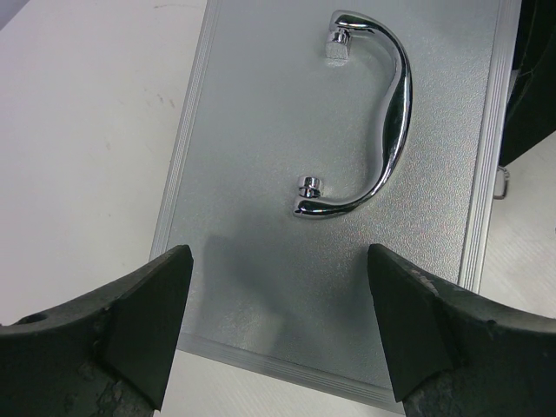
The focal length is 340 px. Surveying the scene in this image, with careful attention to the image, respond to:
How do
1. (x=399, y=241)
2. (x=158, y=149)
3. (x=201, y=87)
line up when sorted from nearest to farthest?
(x=399, y=241) → (x=201, y=87) → (x=158, y=149)

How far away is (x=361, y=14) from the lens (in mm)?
153

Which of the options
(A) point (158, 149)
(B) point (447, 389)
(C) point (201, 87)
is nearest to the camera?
(B) point (447, 389)

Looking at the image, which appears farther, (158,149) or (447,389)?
(158,149)

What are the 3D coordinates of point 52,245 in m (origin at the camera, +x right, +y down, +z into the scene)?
(-0.259, 0.042, 0.377)

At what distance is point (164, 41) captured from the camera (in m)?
0.377

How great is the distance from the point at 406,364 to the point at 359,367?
0.159 feet

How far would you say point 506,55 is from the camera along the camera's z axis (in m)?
0.148

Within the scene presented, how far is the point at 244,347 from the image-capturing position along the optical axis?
0.158 meters

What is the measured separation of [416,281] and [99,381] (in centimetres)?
8.5

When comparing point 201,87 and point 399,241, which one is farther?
point 201,87

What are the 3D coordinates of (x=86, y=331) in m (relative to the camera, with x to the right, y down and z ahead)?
(-0.040, 0.025, 0.068)

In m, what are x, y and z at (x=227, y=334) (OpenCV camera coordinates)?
(-0.027, 0.060, 0.160)

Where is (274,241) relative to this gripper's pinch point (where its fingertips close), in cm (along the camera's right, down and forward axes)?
(-0.2, -0.3, 1.1)

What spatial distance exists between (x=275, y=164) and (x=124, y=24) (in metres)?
0.351

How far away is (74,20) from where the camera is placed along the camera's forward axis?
0.410 metres

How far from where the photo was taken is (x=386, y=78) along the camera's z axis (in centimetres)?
15.6

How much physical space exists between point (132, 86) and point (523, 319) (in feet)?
1.353

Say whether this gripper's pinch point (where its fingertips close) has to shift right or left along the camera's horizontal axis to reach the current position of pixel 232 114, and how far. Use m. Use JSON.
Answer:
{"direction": "left", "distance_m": 0.023}

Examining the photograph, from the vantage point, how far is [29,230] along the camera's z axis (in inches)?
15.24

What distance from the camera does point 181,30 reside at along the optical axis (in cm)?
37.4

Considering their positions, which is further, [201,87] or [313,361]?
[201,87]

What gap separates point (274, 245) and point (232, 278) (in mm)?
26

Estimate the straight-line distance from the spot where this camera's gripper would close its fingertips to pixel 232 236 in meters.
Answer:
0.027

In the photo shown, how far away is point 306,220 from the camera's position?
15.7 centimetres

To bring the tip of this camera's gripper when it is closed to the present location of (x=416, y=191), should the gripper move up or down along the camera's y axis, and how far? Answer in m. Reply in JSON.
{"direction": "up", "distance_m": 0.026}
